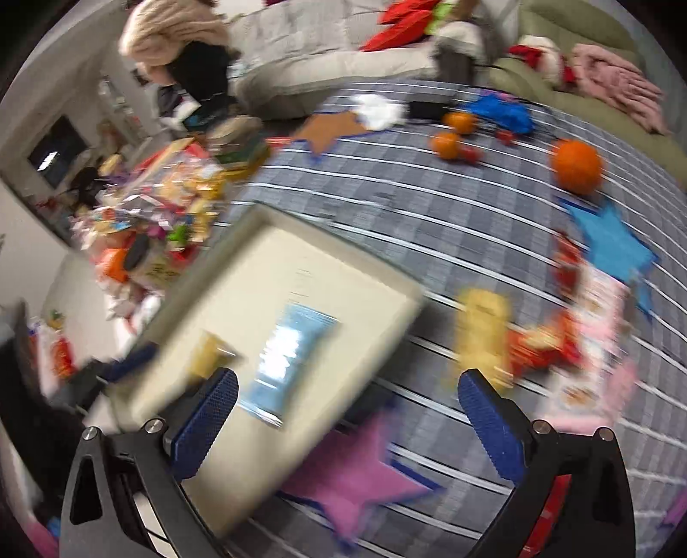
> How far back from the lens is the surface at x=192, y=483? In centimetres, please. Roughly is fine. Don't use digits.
Sixteen centimetres
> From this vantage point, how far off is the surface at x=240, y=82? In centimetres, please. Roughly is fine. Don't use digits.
One hundred twenty-eight centimetres
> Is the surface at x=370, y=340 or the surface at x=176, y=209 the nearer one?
The surface at x=370, y=340
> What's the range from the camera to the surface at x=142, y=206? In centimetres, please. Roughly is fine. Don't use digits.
Fifty-three centimetres
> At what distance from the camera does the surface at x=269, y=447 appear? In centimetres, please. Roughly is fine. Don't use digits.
Seventeen centimetres
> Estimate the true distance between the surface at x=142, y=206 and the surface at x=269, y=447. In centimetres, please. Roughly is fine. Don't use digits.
Sixty-seven centimetres
